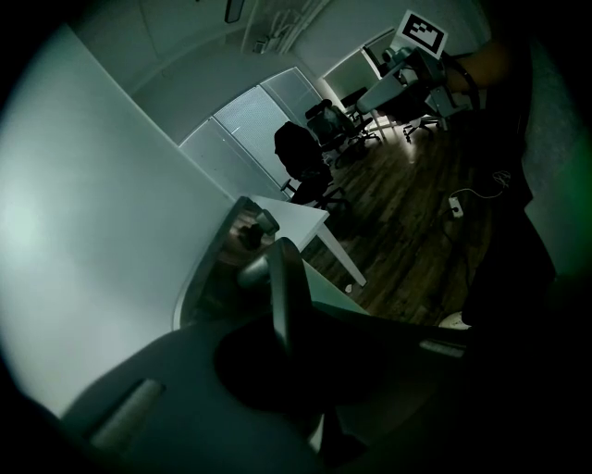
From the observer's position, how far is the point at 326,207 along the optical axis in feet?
6.15

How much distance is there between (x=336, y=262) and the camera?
1243 millimetres

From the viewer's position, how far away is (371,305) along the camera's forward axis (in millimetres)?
821

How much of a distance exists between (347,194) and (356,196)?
16.8 cm

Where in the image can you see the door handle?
(283,291)

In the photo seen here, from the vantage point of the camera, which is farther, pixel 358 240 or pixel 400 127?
pixel 400 127

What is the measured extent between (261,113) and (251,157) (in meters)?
0.93

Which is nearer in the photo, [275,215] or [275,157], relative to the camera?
[275,215]

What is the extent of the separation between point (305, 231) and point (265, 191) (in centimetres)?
235.1

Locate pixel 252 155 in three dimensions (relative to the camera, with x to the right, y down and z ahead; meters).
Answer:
(-0.805, -1.453, 2.349)

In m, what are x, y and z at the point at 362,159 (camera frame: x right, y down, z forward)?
(1.116, -1.252, 2.069)

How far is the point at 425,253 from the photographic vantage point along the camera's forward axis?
761 mm

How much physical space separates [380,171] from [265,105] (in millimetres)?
2467

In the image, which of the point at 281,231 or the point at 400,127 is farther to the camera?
the point at 400,127

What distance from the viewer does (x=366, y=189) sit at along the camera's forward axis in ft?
5.13

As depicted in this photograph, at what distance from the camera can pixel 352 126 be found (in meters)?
2.05

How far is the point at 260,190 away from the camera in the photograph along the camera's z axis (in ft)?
8.56

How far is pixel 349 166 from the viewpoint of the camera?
2205 millimetres
